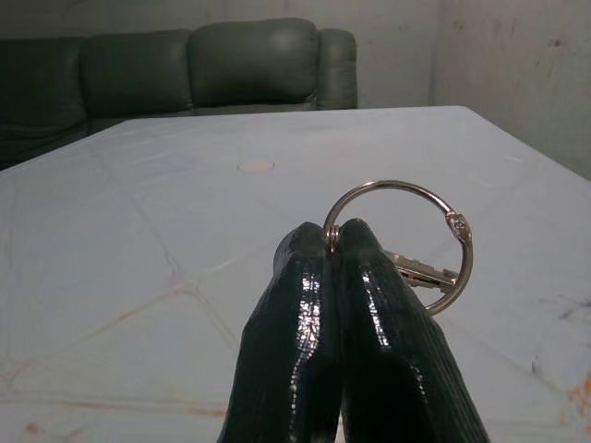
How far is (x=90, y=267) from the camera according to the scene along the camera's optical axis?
11.51 inches

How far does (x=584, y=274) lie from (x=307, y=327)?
27.6cm

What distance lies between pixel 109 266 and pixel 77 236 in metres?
0.075

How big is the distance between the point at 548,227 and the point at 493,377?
0.195 metres

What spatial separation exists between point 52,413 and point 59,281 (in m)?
0.123

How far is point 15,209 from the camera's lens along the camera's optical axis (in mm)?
411

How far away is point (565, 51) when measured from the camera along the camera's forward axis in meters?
0.778

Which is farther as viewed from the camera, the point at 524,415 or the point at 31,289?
the point at 31,289

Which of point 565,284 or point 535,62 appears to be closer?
point 565,284

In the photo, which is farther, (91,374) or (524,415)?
(91,374)

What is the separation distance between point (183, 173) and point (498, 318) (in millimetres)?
403

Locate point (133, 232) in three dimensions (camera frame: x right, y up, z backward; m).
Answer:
(-0.148, -0.013, -0.346)

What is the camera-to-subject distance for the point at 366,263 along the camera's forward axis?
0.074 metres

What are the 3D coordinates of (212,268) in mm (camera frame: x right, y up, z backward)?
(-61, -38, -285)

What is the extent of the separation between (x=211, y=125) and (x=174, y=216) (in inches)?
18.27

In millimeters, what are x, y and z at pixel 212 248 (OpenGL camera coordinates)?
(-67, -25, -311)

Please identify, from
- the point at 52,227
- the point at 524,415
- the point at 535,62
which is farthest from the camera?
the point at 535,62

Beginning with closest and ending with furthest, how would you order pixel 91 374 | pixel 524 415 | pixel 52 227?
pixel 524 415
pixel 91 374
pixel 52 227

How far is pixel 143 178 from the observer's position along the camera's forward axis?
0.484 metres

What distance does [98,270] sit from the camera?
0.288 m

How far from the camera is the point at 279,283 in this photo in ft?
0.234

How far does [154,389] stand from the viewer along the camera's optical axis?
18.7 cm

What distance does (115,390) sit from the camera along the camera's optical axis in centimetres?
18.7
